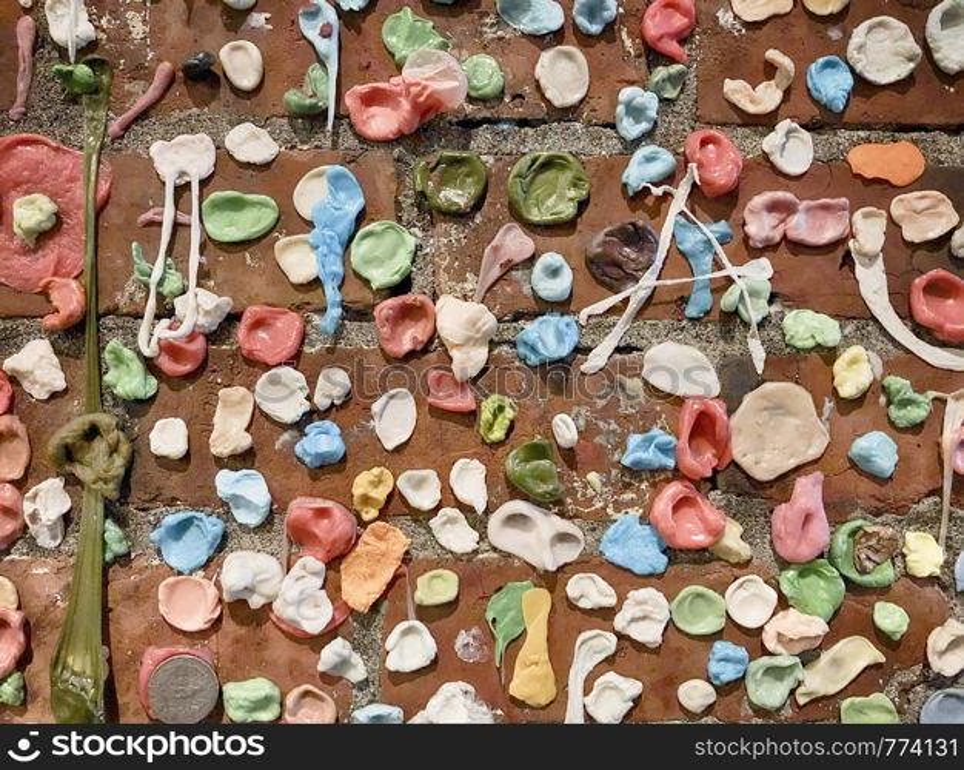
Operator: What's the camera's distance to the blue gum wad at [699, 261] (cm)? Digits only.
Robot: 49.3
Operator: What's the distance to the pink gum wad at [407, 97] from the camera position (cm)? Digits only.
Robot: 47.9
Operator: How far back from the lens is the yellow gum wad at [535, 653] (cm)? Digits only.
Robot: 49.1
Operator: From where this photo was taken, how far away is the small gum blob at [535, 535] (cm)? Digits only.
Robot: 49.2
